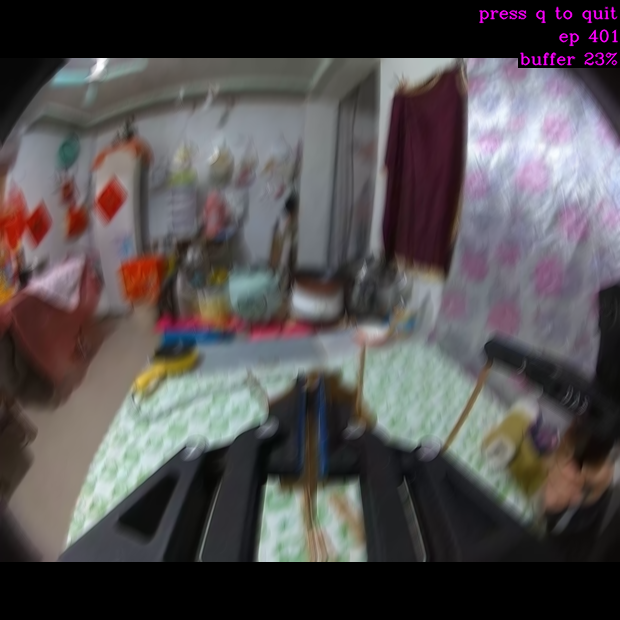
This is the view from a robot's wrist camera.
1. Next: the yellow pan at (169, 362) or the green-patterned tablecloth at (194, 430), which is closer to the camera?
the green-patterned tablecloth
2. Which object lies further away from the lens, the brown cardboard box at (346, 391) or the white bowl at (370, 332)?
the white bowl
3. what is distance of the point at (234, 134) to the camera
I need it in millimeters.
1736 mm
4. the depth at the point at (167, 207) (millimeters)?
1904 mm
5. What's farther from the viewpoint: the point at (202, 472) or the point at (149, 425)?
the point at (149, 425)
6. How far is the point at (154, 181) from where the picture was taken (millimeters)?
1713 mm
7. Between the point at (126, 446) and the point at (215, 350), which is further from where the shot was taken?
the point at (215, 350)
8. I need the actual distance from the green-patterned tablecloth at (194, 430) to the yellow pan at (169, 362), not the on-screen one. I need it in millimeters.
272 mm
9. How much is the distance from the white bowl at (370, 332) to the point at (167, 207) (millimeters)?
2340 mm
